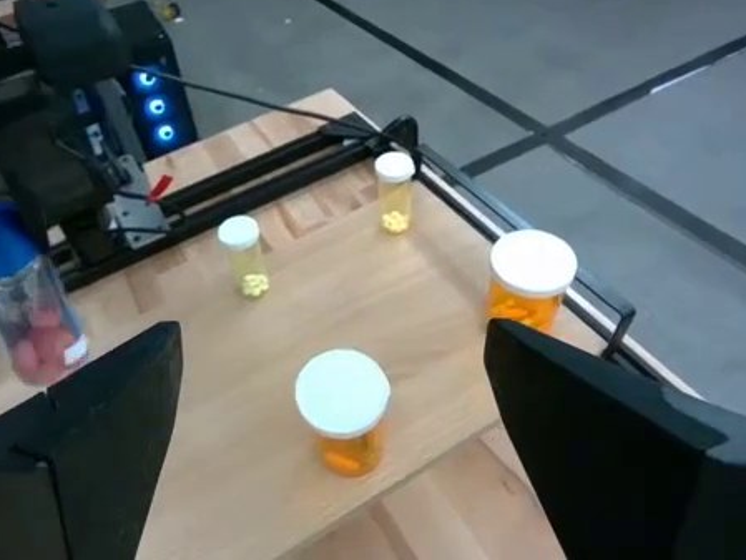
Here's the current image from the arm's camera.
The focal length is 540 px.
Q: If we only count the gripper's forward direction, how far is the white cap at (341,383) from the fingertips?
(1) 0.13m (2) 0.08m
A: (1)
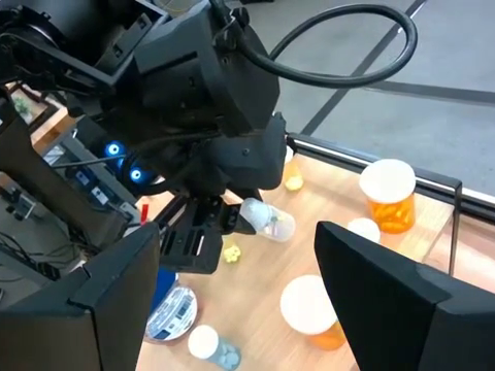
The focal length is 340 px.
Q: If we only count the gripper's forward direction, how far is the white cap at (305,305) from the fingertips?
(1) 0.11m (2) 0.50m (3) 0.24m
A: (1)
